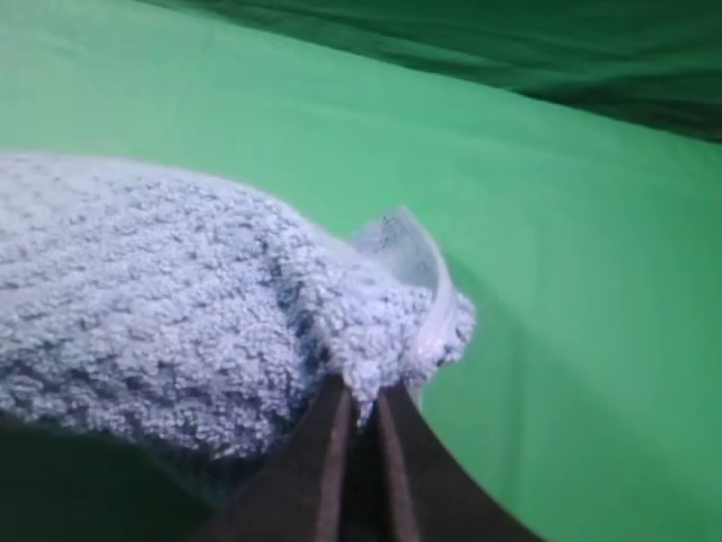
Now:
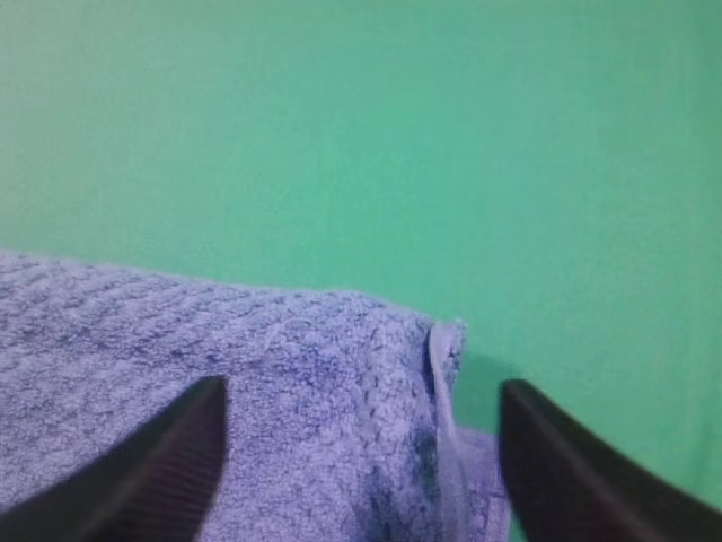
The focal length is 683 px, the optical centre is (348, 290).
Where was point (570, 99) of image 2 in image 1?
[482, 272]
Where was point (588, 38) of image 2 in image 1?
[496, 233]
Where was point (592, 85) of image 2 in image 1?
[497, 263]
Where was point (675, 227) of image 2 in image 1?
[545, 359]
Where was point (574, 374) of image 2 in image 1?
[473, 451]
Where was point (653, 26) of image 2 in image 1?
[540, 227]
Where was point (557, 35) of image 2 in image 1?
[476, 230]
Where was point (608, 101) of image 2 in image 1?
[506, 274]
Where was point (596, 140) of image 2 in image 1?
[497, 299]
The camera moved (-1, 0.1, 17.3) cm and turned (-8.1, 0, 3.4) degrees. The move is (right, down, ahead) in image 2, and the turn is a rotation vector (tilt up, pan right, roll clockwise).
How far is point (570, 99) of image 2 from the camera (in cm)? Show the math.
Match in image 1: (482, 272)
Lens distortion: small
With the camera's turn undone = (482, 272) rotated by (8.1, 0, -3.4) degrees = (480, 166)
Disparity in x = 480 − 570 = -90 px
Pixels from centre = 480 − 348 = 132 px
Depth = (focal length × move right − pixels from centre × move ahead) ÷ disparity = (683 × (-1) − 132 × 17.3) ÷ (-90) = (-683 − 2283.6) ÷ (-90) = -2966.6 ÷ (-90) = 33.0 cm
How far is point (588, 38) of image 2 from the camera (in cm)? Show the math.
Match in image 1: (496, 233)
Lens distortion: small
With the camera's turn undone = (496, 233) rotated by (8.1, 0, -3.4) degrees = (493, 125)
Disparity in x = 493 − 588 = -95 px
Pixels from centre = 493 − 348 = 145 px
Depth = (focal length × move right − pixels from centre × move ahead) ÷ disparity = (683 × (-1) − 145 × 17.3) ÷ (-95) = (-683 − 2508.5) ÷ (-95) = -3191.5 ÷ (-95) = 33.6 cm
